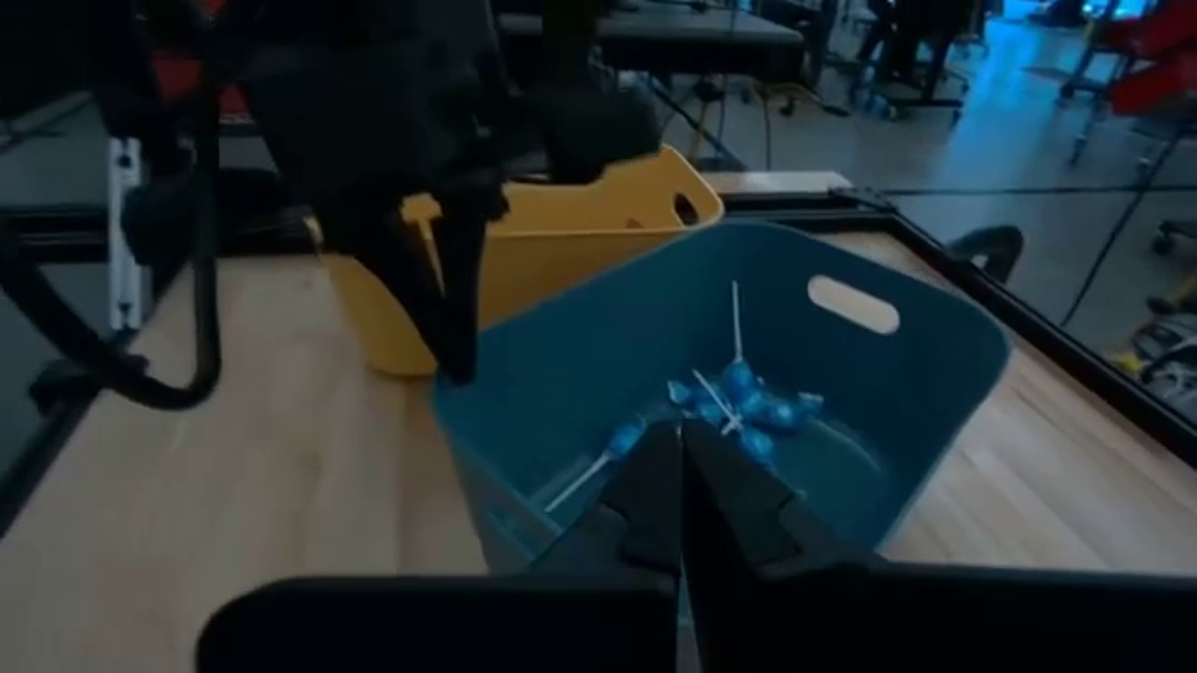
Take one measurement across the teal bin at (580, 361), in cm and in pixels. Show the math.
Real size ≈ 28.1 cm
Edges: (435, 408), (1001, 371)
Size in the image = √((1001 − 435)² + (408 − 371)²) = 567 px
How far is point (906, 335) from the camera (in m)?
0.358
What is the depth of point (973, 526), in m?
0.361
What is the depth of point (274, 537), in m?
0.323
